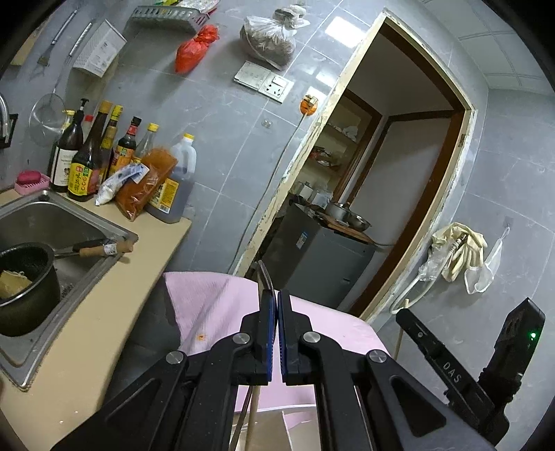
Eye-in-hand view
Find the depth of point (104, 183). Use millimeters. 432mm
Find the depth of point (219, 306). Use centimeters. 35.8cm
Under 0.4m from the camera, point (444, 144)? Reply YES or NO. NO
